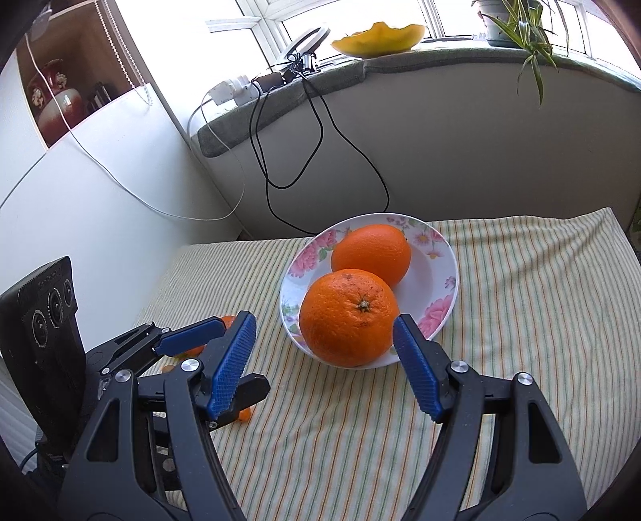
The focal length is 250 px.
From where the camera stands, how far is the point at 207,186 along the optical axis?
591 mm

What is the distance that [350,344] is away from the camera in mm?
152

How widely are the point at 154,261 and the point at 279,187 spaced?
0.334 m

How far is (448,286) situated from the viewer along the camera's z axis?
19.3 cm

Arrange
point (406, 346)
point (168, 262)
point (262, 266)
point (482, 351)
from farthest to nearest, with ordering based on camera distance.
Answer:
point (168, 262) → point (262, 266) → point (482, 351) → point (406, 346)

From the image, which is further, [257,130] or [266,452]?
[257,130]

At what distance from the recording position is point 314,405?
0.191 metres

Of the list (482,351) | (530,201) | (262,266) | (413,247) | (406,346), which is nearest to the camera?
(406,346)

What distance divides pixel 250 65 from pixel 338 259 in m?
1.012

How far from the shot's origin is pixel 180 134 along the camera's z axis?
19.76 inches

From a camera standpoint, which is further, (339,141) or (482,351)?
(339,141)

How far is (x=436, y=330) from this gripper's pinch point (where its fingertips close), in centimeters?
9.8

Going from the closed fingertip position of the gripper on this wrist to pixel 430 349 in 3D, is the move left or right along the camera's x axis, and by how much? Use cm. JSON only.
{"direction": "right", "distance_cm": 4.1}

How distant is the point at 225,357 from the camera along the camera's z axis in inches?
3.14

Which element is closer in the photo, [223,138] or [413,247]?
[413,247]

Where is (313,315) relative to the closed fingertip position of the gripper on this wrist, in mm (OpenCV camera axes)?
(-7, 5, 34)

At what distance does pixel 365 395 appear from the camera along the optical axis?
0.600ft

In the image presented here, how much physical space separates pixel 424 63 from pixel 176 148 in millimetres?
566

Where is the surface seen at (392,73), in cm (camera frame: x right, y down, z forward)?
(11.3, -28.7, 30.7)

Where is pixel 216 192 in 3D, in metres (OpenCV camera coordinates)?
(-0.291, -0.168, 0.621)

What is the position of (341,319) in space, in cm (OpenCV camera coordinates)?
(1.3, 4.3, 15.5)

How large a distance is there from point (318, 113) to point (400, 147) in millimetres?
161

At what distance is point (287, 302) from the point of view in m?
0.249

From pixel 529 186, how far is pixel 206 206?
764mm

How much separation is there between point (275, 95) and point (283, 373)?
0.449m

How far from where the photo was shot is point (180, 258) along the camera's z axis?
1.550ft

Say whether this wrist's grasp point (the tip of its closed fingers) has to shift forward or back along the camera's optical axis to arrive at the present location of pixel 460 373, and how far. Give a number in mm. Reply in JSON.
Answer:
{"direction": "back", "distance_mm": 62}
